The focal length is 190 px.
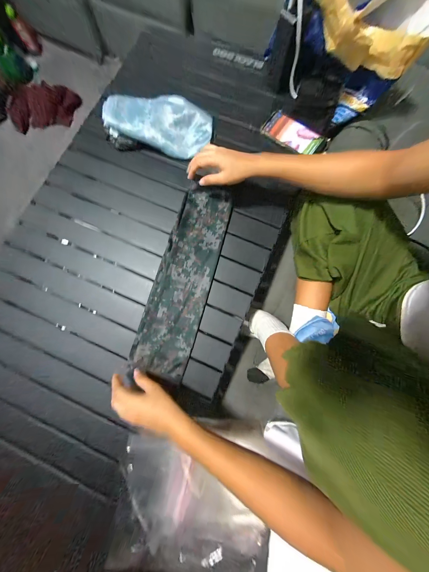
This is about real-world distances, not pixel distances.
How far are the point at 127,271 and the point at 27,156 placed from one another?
4.485 ft

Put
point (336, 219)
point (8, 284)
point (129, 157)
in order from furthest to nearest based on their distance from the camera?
point (129, 157), point (8, 284), point (336, 219)

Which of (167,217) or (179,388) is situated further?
(167,217)

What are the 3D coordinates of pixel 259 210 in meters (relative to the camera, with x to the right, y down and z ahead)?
(0.108, -0.180, 0.458)

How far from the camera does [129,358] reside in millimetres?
402

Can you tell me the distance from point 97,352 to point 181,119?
57.9 cm

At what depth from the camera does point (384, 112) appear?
0.553 meters

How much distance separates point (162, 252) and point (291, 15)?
1.838 feet

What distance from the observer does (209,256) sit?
0.436 m

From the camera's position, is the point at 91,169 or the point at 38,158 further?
the point at 38,158

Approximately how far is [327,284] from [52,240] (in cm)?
64.8

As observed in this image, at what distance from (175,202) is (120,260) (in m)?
0.194

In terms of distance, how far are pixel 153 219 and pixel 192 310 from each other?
240mm

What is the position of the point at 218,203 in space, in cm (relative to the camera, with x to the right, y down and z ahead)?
(1.0, -19.5, 45.4)

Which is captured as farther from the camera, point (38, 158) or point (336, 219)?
point (38, 158)

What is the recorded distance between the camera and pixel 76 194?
478 millimetres

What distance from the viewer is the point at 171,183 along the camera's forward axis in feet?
1.595

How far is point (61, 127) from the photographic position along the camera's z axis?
45.76 inches

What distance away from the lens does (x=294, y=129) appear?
48.7 cm

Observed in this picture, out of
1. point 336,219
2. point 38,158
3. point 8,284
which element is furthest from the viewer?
point 38,158

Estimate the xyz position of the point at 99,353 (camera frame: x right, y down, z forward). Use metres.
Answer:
(-0.250, 0.147, 0.416)

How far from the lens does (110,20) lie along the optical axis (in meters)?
0.868

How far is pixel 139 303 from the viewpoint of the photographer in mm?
429
